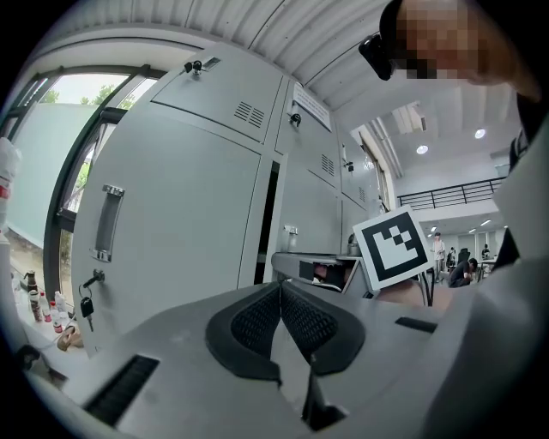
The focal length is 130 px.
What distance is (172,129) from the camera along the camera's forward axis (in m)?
0.163

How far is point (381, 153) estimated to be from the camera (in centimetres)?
386.5

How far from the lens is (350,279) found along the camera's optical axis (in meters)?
0.106

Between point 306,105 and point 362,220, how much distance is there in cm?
53.6

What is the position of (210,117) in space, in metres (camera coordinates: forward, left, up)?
(0.202, 0.129, 0.201)

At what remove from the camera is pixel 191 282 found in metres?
0.165

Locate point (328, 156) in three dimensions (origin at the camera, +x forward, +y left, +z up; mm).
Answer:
(419, -190, 225)

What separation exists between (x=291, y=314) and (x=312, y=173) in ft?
1.129

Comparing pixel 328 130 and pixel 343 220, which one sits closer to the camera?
pixel 343 220

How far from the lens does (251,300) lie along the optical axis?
0.076m

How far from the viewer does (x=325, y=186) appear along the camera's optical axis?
378 millimetres

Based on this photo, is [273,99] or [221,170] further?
[273,99]

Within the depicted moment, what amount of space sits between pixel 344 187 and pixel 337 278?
1.374ft

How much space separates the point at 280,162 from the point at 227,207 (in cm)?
16.4

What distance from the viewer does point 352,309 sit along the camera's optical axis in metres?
0.061

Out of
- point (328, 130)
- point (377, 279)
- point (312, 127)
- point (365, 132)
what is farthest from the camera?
point (365, 132)

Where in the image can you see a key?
[87,307]

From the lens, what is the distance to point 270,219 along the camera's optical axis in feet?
0.843
